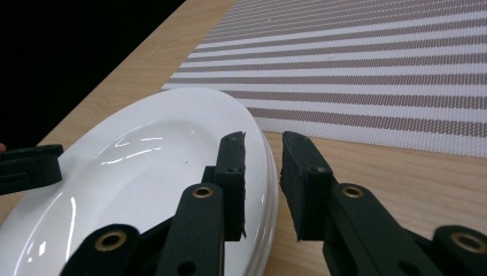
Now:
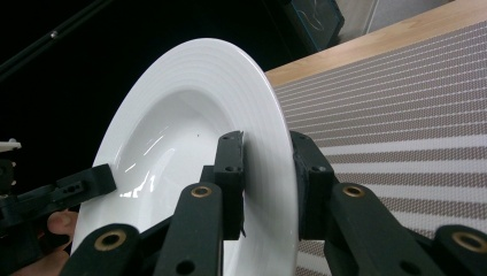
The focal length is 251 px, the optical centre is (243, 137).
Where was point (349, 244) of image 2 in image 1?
on the gripper
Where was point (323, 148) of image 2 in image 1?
[320, 32]
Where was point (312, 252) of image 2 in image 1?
[307, 102]
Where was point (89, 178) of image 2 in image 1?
moved
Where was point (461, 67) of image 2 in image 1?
out of view
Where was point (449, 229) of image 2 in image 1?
on the gripper
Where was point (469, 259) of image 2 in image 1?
on the gripper
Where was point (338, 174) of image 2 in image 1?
[334, 48]
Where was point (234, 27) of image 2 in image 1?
out of view
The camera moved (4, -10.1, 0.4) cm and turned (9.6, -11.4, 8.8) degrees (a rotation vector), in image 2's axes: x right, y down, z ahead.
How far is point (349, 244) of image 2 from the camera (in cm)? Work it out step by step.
Same point in image 1: it moves with the camera, so can't triangulate
Estimated depth: about 5.5 cm
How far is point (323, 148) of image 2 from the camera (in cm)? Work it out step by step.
Same point in image 1: (320, 32)
Lens distortion: small
Without the rotation = (320, 32) rotated by (-9.6, 11.4, -8.8) degrees = (357, 58)
Disparity in y = 58 - 148 = -90 px
Pixels from centre = 58 - 137 = -79 px
Depth = (focal length * move down - pixels from centre * move ahead) / disparity = (251 * (-10.1) - (-79) * 0.4) / (-90) = (-2535.1 - (-31.6)) / (-90) = -2503.5 / (-90) = 27.8 cm
